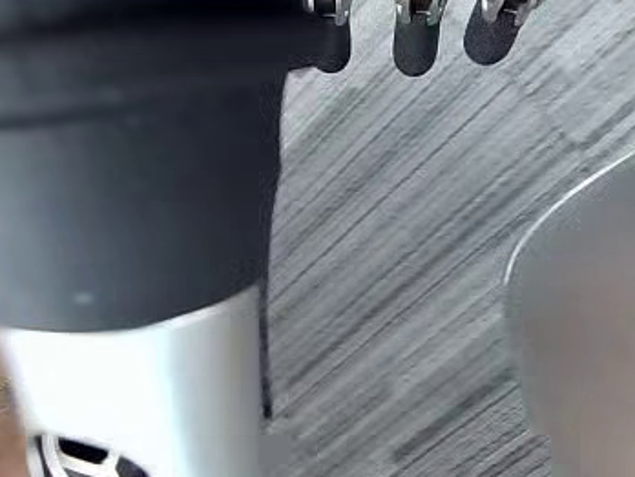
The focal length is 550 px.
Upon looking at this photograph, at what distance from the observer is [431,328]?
63.0cm

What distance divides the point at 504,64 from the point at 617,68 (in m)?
0.111

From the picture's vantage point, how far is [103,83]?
4.2 cm

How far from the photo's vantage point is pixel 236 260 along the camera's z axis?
0.201 ft

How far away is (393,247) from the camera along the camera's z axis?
64.7 centimetres

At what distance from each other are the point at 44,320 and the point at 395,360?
2.054ft

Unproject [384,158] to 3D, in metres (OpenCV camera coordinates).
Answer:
(0.078, -0.096, 0.648)

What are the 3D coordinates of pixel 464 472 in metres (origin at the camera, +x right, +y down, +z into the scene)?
(0.160, 0.255, 0.622)

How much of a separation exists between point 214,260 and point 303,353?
661 mm

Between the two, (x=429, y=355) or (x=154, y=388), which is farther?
(x=429, y=355)

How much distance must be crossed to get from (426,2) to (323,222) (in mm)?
512

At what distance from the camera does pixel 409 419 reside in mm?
646

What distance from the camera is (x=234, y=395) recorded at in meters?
0.062

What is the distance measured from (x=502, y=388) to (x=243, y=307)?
593 mm

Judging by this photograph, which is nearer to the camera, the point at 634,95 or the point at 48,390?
the point at 48,390

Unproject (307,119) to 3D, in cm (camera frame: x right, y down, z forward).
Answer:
(-1.4, -15.1, 68.9)

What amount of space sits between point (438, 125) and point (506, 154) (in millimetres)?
82

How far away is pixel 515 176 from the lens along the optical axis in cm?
58.5

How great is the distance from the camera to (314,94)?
0.683m

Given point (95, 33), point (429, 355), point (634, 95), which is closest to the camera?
point (95, 33)

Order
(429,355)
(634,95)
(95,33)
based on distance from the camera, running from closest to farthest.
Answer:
(95,33) → (634,95) → (429,355)

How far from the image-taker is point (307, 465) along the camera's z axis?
2.316 ft

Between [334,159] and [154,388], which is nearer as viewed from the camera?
[154,388]
